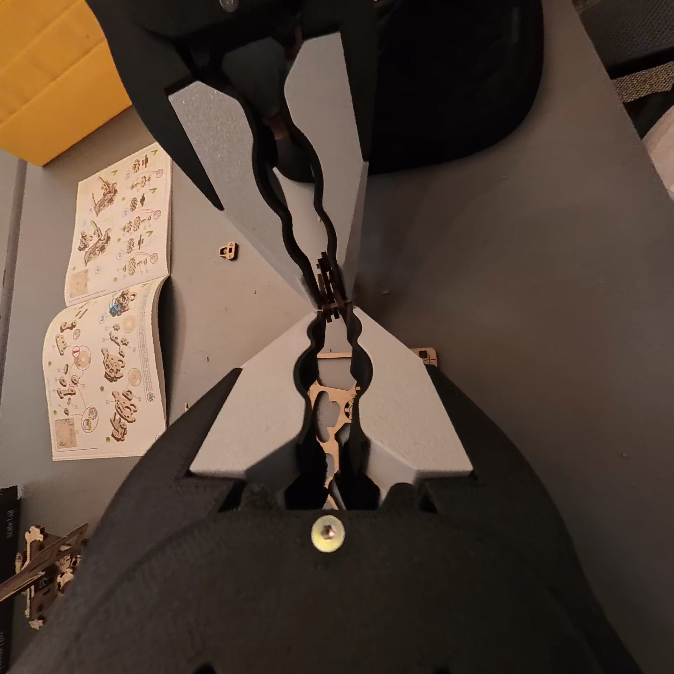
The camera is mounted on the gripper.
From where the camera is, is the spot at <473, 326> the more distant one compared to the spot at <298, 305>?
no
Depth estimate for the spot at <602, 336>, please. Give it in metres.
0.141
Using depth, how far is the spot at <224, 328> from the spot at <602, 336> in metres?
0.235
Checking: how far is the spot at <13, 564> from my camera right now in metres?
0.255
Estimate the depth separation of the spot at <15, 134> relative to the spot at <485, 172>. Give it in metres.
0.144
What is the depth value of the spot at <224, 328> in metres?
0.223
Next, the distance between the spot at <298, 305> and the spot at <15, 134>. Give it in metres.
0.410
